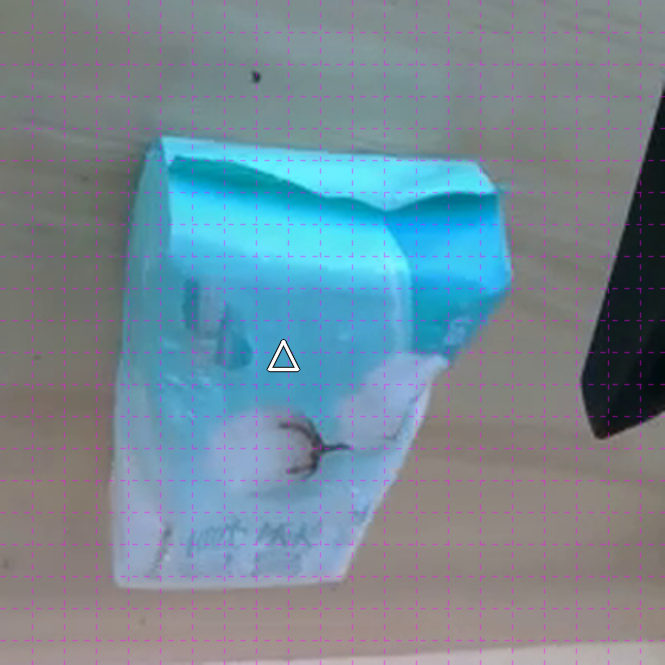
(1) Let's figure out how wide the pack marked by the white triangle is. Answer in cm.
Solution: 10.3 centimeters
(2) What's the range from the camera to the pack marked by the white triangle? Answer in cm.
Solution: 28.7 centimeters
